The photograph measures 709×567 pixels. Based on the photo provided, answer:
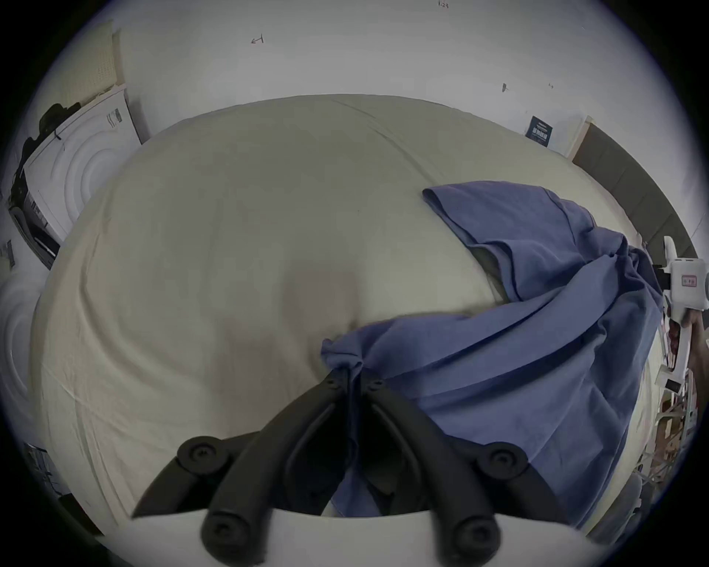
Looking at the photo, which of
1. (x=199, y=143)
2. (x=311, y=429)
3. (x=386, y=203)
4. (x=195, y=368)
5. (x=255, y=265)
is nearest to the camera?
(x=311, y=429)

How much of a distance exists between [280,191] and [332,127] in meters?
0.19

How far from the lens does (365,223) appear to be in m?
0.15

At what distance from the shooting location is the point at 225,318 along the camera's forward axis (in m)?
0.11

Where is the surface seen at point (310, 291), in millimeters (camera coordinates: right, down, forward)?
(-27, 4, 123)

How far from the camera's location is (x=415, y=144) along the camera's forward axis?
249 mm

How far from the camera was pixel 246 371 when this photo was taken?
9.6 cm

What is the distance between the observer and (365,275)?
13.0 centimetres

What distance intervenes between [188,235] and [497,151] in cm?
51.5

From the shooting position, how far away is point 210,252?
0.437ft

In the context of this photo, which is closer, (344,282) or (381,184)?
(344,282)

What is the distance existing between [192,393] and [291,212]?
145mm

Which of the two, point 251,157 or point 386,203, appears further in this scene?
point 251,157

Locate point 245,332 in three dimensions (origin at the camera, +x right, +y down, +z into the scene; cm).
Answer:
(-6.3, 2.7, 10.7)

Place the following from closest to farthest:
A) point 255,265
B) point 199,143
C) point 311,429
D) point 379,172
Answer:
point 311,429 < point 255,265 < point 379,172 < point 199,143

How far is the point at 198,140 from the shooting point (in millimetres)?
281

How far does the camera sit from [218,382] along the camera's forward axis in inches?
3.58

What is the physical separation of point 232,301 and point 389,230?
0.391 feet

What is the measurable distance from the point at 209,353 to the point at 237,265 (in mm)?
61

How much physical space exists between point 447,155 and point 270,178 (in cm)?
23.4

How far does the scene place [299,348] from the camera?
4.17 inches

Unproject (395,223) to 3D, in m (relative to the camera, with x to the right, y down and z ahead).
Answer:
(0.031, -0.048, 0.156)

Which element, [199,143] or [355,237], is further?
[199,143]
